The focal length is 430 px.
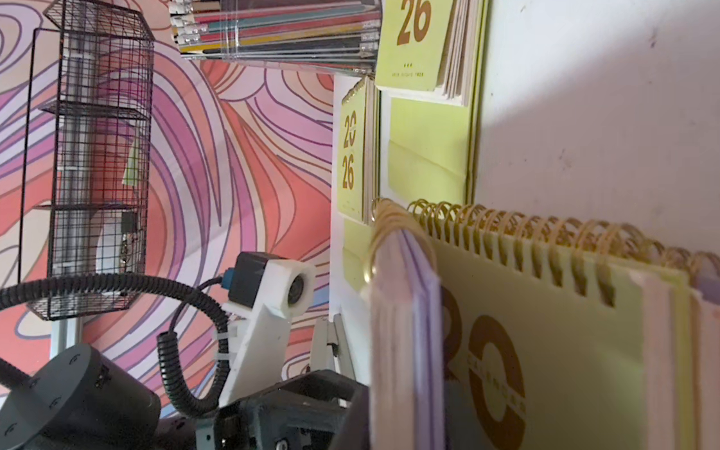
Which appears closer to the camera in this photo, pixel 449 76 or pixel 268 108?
pixel 449 76

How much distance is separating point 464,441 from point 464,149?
173mm

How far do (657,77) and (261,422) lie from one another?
0.25m

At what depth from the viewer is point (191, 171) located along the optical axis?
737mm

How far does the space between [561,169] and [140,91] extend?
69.9 cm

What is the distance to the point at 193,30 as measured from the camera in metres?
0.39

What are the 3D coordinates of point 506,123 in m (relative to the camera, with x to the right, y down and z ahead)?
(0.070, -0.045, 0.195)

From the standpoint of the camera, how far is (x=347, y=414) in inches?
3.52

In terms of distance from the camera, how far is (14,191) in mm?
689

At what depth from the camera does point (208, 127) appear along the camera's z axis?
0.74 meters

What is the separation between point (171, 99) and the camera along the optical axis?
720 mm

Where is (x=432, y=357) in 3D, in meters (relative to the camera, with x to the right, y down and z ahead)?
(0.013, 0.021, 0.078)

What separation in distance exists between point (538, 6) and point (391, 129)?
0.23 meters

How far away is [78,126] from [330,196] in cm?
38.3

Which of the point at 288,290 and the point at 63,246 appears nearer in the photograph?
the point at 288,290

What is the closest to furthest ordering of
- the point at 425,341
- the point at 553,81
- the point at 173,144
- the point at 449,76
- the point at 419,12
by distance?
the point at 425,341, the point at 553,81, the point at 449,76, the point at 419,12, the point at 173,144

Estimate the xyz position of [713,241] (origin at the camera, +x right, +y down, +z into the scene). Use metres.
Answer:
(0.089, 0.004, 0.101)

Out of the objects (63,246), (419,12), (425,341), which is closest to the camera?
(425,341)

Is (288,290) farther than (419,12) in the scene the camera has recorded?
Yes

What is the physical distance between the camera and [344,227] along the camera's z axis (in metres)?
0.57

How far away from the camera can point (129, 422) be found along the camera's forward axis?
297 millimetres

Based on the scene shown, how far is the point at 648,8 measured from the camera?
0.11 metres

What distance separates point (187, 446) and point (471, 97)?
0.26m
